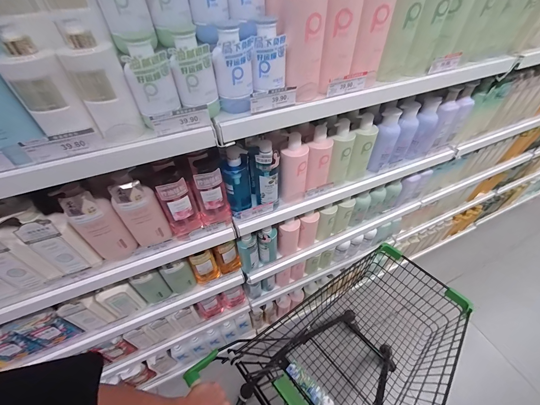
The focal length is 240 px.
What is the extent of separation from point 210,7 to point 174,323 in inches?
41.84

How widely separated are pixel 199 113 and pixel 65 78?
189 mm

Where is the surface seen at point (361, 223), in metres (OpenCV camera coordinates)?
(0.396, 0.088, 1.052)

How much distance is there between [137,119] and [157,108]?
4.5cm

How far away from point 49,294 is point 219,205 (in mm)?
442

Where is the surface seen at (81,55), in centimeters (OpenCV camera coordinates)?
(-25.2, -19.6, 32.6)

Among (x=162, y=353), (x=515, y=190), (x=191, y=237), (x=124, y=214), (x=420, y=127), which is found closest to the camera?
(x=124, y=214)

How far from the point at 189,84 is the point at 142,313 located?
0.766m

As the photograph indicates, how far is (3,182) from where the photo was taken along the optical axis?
0.364 meters

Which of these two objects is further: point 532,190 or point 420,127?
point 532,190

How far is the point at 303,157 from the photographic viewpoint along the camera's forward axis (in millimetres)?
656

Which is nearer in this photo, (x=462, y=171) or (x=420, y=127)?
(x=420, y=127)

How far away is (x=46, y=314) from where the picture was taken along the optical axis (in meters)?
0.654

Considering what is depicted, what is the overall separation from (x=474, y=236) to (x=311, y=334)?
6.719 ft

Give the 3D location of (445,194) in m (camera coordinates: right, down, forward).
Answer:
(0.897, -0.041, 1.251)

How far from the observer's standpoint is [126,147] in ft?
1.346

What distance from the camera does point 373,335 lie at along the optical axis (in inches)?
41.43

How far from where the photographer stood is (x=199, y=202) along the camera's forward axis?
64.9 cm

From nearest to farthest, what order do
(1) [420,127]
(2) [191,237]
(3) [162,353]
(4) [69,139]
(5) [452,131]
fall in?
(4) [69,139], (2) [191,237], (1) [420,127], (5) [452,131], (3) [162,353]

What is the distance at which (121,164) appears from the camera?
410mm

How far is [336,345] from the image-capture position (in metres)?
1.045

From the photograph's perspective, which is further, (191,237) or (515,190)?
(515,190)

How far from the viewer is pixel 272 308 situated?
4.060ft
